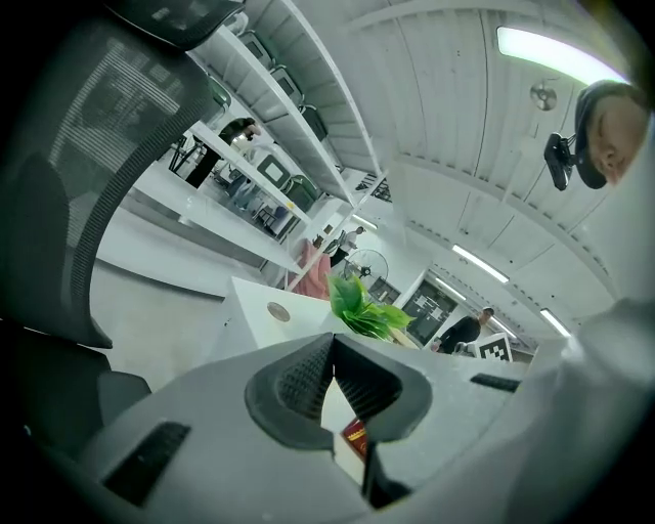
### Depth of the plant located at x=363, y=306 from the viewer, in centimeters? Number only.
26.1

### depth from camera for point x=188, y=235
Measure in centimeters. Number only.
117.2

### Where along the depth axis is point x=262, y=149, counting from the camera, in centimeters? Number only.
81.6

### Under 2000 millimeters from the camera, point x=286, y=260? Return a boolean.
true

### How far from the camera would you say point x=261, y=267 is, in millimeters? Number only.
1837

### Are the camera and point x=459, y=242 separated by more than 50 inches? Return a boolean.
true

